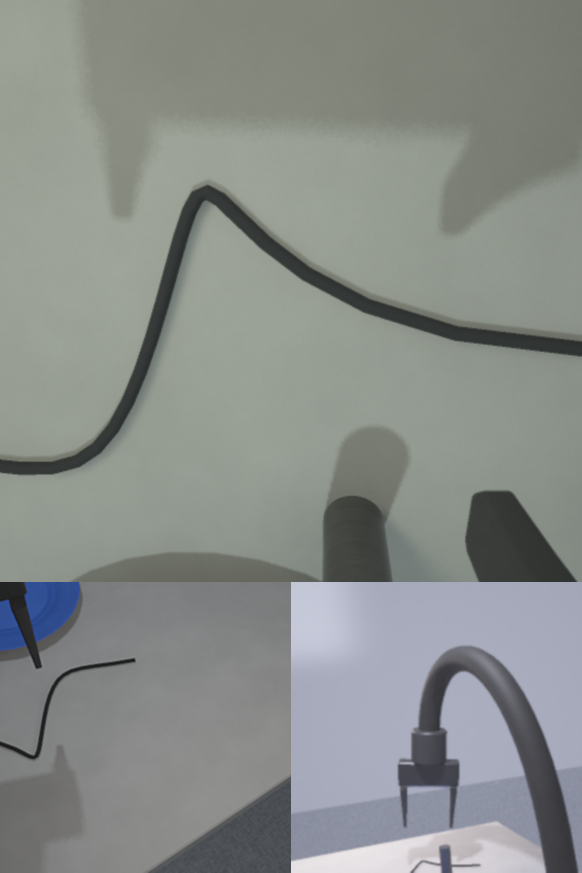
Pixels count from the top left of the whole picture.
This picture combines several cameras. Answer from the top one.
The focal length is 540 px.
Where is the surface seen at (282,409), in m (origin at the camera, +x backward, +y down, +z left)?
(-0.187, 0.041, 0.003)

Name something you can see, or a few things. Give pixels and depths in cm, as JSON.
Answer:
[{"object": "cylinder", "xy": [355, 556], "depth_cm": 16.7}]

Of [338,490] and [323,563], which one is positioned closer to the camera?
[323,563]

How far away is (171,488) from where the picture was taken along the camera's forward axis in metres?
0.199

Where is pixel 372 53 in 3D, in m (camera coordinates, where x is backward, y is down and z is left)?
(-0.155, -0.067, -0.023)

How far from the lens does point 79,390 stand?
19.1 cm

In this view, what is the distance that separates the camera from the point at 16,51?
0.161 meters

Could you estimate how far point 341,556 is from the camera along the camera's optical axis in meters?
0.168

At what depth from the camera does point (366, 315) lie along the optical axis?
17.6 centimetres

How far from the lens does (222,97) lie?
0.161 metres

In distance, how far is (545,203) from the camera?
6.44 inches

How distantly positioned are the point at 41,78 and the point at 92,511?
15.7 centimetres

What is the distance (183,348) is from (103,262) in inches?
1.56

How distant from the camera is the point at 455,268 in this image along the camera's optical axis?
17.0 centimetres

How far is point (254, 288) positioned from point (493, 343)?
0.076 m

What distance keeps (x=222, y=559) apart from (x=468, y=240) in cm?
14.8
